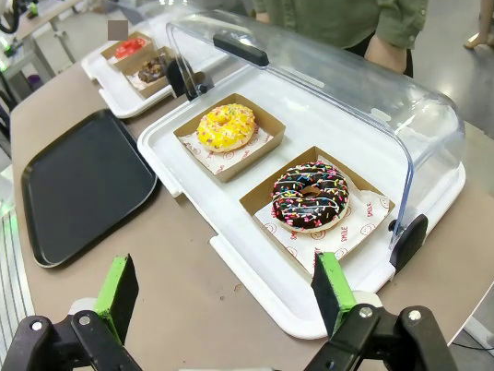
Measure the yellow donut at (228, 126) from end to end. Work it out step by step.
True span ≈ 9.2 cm
Edges: (197, 135), (254, 121)
Span in pixels = √((254 - 197)² + (135 - 121)²) = 59 px
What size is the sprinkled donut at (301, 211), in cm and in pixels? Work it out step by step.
True span ≈ 8.9 cm
Edges: (272, 197), (348, 194)
Span in pixels = √((348 - 272)² + (197 - 194)²) = 76 px
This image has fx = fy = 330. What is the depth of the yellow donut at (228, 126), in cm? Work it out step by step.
Depth = focal length × true span / span in pixels = 330 × 9.2 / 59 = 51.5 cm
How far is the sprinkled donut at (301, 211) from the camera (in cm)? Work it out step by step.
Depth = focal length × true span / span in pixels = 330 × 8.9 / 76 = 38.6 cm
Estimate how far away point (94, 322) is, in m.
0.08
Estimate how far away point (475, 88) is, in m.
1.50
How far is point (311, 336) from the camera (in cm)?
29.4
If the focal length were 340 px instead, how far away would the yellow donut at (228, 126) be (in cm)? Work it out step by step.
Depth = focal length × true span / span in pixels = 340 × 9.2 / 59 = 53.0 cm
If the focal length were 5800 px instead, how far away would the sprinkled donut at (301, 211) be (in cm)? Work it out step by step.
Depth = focal length × true span / span in pixels = 5800 × 8.9 / 76 = 679.2 cm
